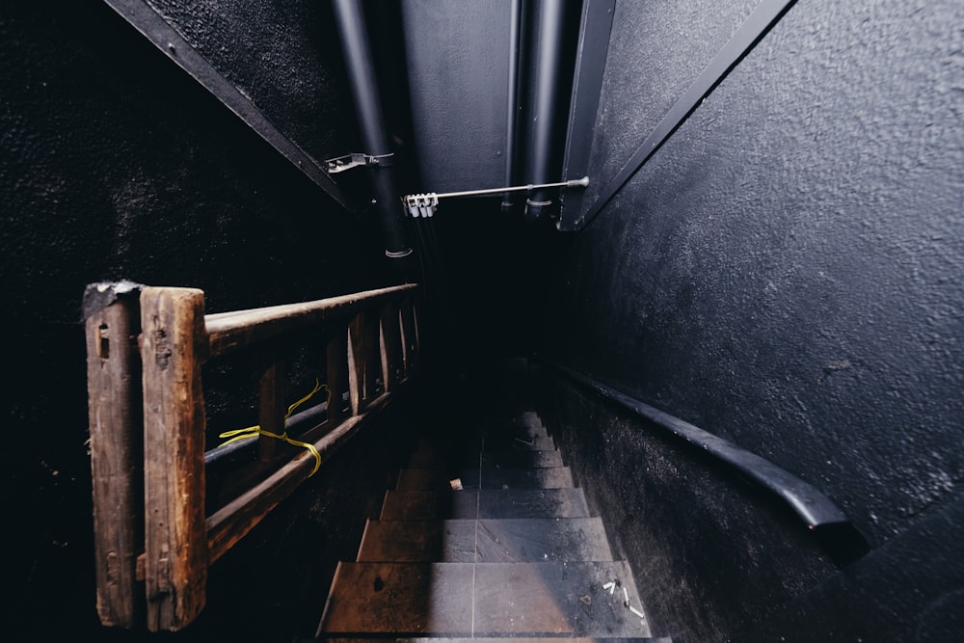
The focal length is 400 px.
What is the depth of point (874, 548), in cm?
91.6
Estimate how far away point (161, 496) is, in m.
0.982
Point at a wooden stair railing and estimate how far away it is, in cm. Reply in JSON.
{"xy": [174, 427], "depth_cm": 98.2}
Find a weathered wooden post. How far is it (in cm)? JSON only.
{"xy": [115, 446], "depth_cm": 97.5}
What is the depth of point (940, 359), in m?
0.806
